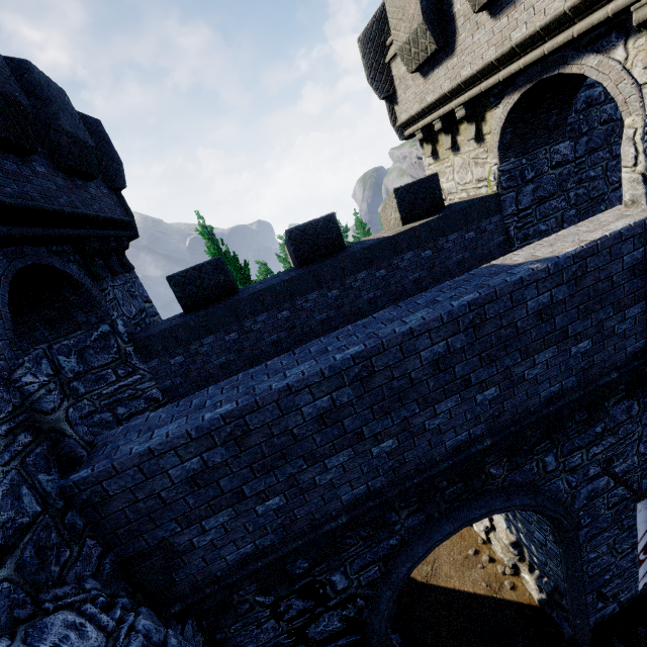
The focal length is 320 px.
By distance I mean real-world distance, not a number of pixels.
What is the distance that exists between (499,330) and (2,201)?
714 centimetres

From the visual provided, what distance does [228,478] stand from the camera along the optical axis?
14.5 feet

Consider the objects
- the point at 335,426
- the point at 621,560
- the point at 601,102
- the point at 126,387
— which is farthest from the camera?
the point at 601,102

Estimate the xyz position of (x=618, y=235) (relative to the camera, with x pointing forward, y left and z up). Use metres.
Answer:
(5.06, -4.61, 1.38)

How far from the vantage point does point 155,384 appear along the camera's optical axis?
24.3 ft

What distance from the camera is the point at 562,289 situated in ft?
16.6

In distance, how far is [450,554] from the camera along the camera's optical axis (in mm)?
12195

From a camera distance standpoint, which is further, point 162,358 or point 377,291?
point 377,291

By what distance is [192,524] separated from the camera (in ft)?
14.7

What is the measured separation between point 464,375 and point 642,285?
11.6 feet

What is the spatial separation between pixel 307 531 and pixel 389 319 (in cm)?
350

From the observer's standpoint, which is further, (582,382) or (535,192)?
(535,192)

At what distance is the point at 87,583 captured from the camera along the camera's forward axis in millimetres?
3646

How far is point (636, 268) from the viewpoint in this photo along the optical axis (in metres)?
5.33

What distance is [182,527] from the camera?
4441 mm

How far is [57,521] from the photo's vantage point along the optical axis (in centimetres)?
369

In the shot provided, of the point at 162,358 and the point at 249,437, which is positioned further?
the point at 162,358

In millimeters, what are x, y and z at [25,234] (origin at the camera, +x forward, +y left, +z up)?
(4637, 4267, 1282)

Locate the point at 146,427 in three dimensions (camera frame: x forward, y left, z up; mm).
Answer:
(4504, 2470, -1443)

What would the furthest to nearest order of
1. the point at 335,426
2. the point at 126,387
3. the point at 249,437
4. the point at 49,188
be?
the point at 126,387, the point at 49,188, the point at 335,426, the point at 249,437

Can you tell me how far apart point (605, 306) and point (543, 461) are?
11.2 feet

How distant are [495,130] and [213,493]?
961 centimetres

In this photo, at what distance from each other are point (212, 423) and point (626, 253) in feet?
22.4
